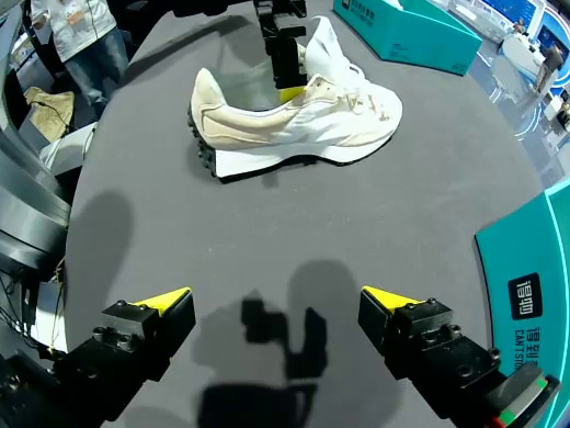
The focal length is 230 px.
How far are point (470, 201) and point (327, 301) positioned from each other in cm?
27.1

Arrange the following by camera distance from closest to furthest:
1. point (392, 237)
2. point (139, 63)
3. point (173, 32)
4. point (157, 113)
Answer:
point (392, 237) < point (157, 113) < point (139, 63) < point (173, 32)

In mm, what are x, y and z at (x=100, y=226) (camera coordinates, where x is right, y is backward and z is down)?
(-262, -254, 20)

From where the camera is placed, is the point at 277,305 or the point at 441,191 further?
the point at 441,191

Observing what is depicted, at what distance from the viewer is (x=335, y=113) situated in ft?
0.777

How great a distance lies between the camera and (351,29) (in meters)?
0.473

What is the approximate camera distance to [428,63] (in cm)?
40.1

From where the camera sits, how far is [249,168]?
0.903 ft

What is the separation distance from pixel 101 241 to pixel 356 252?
0.333m

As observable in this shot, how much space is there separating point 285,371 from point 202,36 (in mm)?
706

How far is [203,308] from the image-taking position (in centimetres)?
22.4

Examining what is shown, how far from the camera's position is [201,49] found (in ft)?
1.368

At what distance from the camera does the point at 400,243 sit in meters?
0.254

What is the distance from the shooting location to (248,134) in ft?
0.746

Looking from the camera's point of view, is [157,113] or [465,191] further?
[157,113]

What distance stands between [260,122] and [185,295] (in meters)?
0.175

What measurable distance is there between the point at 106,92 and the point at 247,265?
151.4 centimetres

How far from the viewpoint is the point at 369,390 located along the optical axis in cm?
18.8

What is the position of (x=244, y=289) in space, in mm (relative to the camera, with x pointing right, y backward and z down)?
(-42, -234, 79)

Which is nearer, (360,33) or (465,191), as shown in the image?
(465,191)

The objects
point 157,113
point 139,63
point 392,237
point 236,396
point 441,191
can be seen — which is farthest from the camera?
point 139,63

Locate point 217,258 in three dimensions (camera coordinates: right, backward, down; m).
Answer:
(-0.074, -0.246, 0.049)
